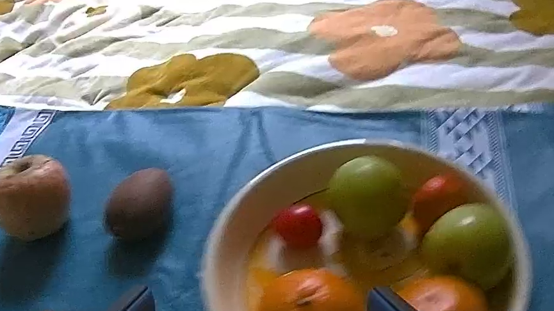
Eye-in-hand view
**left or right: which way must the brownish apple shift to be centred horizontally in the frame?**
Right.

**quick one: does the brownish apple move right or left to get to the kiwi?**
Right.

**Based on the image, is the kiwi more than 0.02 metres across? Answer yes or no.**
Yes.

